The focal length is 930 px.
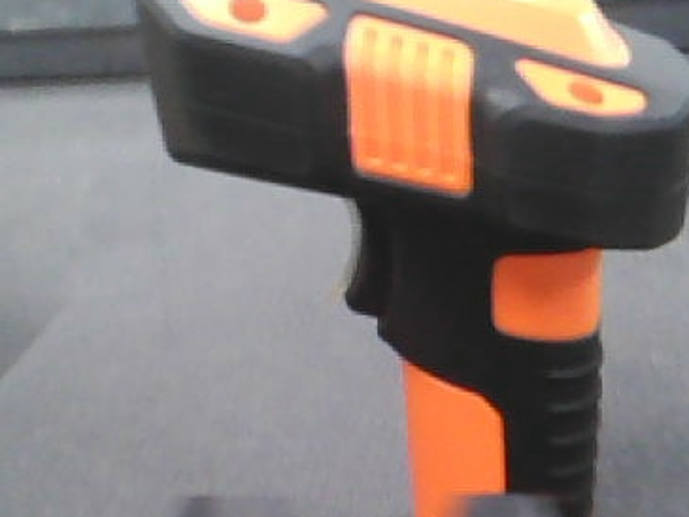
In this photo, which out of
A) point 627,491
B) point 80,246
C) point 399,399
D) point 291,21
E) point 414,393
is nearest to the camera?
point 291,21

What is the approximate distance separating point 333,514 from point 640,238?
0.544 feet

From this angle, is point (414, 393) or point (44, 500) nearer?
point (414, 393)

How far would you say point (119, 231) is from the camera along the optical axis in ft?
1.70

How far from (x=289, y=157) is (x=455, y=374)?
0.209 feet

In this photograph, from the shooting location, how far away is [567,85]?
0.16 m

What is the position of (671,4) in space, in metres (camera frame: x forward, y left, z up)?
(0.685, -0.236, 0.183)

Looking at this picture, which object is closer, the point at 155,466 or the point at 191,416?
the point at 155,466

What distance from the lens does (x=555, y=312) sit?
0.632 ft

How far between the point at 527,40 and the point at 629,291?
0.841 feet

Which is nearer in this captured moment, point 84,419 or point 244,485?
point 244,485

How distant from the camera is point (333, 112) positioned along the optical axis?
0.533 ft

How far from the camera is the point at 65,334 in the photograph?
42.1 centimetres

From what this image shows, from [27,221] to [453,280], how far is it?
1.339 feet

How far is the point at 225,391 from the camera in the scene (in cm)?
36.8

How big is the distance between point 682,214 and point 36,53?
2.396 ft

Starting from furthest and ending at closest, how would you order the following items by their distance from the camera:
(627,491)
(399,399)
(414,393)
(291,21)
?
(399,399) → (627,491) → (414,393) → (291,21)

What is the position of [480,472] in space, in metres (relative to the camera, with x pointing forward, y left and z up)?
(0.209, -0.031, -0.049)

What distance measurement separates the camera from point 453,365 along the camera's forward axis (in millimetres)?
198

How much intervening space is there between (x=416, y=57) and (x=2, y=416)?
0.27 m

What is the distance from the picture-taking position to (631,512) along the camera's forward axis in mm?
287

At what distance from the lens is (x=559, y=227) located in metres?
0.17

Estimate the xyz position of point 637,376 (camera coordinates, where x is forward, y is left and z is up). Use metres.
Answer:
(0.348, -0.110, -0.044)
